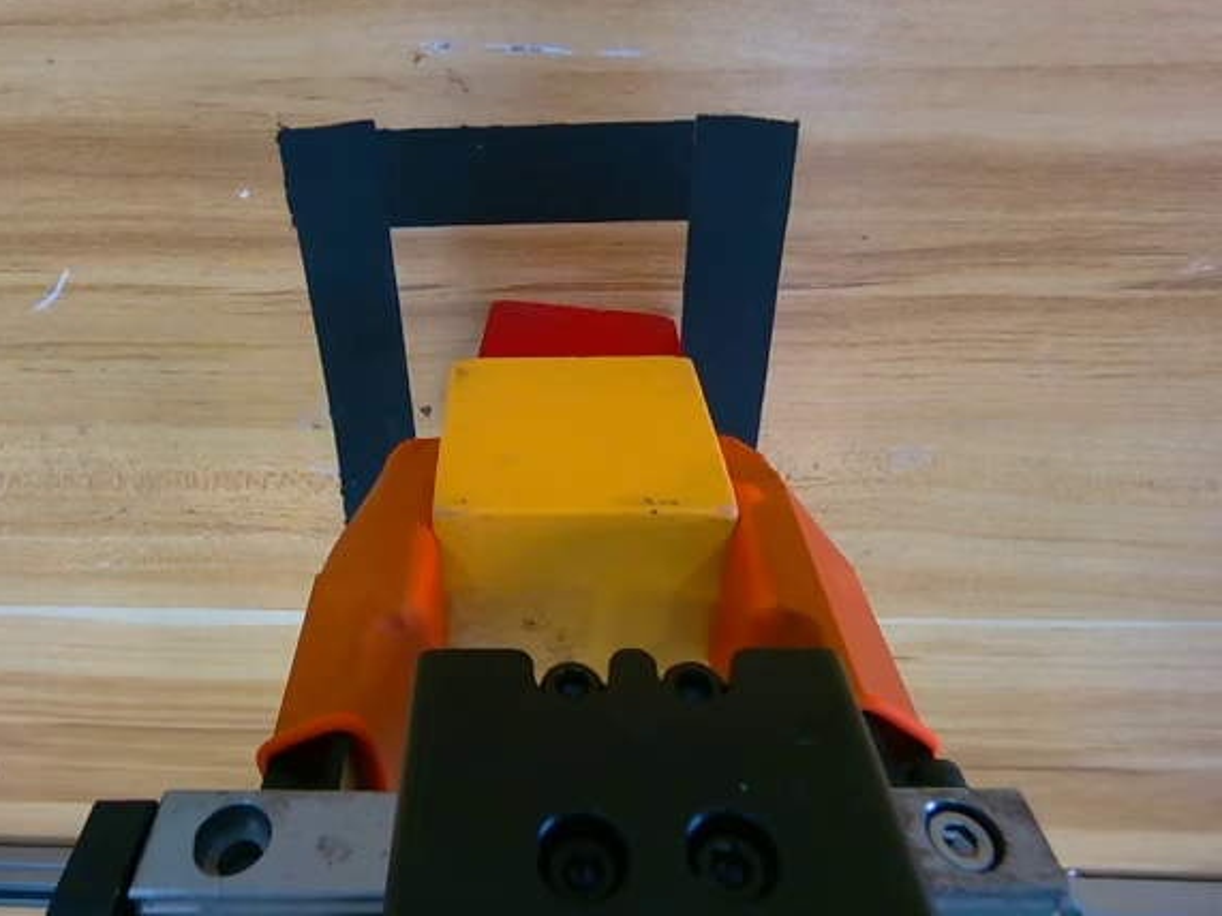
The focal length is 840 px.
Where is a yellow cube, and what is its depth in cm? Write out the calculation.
Pixel: (583, 504)
Opposite edges: (435, 514), (735, 514)
Apparent size = 735 - 435 = 300 px
Physical size ~ 4.2 cm
Depth = focal length * physical size / apparent size = 840 * 4.2 / 300 = 11.8 cm
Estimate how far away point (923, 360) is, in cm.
18.6
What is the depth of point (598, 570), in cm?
12.3
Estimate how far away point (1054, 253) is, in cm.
17.2
